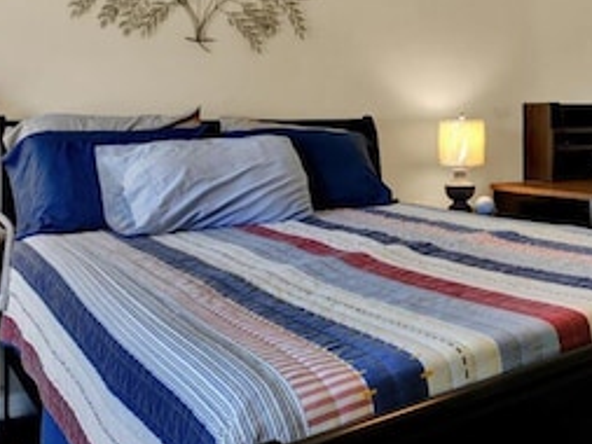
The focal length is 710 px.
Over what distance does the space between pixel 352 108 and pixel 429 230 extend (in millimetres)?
1457

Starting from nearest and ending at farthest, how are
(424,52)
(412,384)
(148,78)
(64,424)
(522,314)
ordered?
(412,384) → (522,314) → (64,424) → (148,78) → (424,52)

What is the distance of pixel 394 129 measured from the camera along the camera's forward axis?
3.91 m

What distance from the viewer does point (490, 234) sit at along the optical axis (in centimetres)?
233

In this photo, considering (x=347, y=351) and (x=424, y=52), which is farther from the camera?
(x=424, y=52)

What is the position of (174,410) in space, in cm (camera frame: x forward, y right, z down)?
(124, -17, 29)

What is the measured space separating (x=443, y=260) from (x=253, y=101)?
5.87ft

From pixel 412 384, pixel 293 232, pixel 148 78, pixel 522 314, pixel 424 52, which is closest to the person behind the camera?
pixel 412 384

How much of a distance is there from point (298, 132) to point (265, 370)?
2.13 metres

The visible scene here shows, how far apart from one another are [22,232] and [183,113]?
883 mm

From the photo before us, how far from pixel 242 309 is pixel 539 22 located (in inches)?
137

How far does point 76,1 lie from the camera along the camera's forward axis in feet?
10.3

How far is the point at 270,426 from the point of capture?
1117 mm

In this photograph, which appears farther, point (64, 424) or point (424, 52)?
point (424, 52)

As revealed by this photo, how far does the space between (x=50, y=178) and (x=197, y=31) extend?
1.01 meters

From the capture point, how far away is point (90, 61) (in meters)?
3.20

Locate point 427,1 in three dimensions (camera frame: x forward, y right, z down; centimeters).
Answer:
(391, 74, -127)

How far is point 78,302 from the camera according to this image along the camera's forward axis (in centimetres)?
190

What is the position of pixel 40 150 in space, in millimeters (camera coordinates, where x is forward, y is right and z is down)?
(2828, -891, -279)

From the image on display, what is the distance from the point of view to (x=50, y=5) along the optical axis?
310 cm

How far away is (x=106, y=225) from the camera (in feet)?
9.15

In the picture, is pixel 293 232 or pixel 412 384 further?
pixel 293 232

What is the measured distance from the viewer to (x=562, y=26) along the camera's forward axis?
4.41 m
